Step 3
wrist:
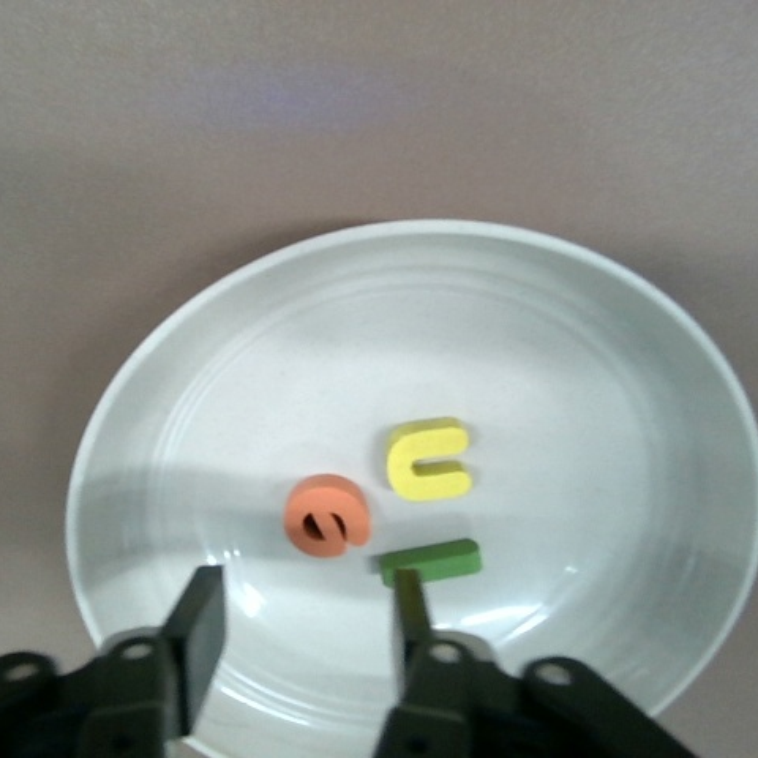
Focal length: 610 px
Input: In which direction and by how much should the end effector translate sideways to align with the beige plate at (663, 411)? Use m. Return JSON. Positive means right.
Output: {"right_m": 0.098}
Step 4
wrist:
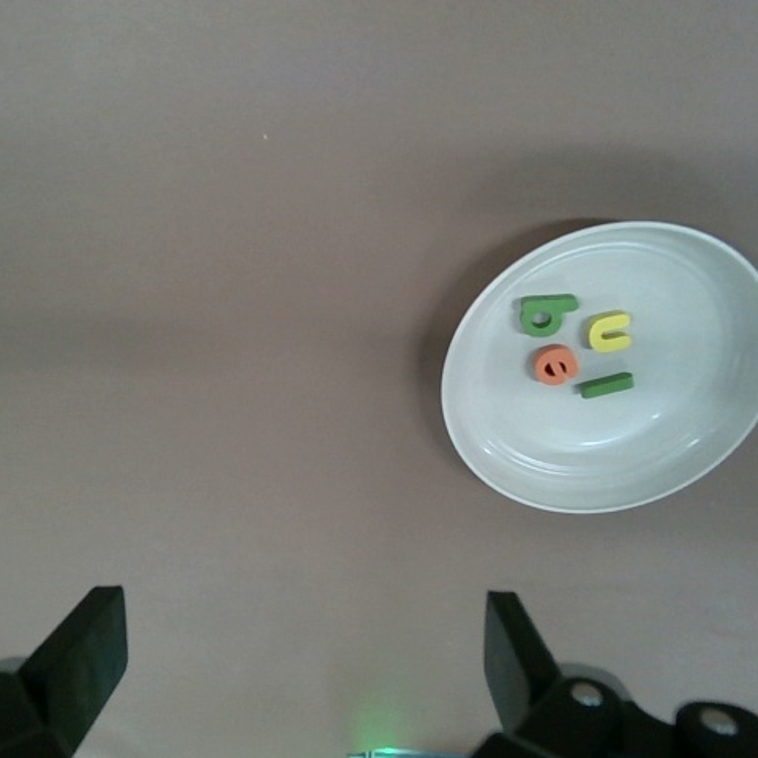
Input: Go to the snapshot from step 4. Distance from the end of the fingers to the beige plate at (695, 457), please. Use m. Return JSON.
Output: {"estimate_m": 0.332}
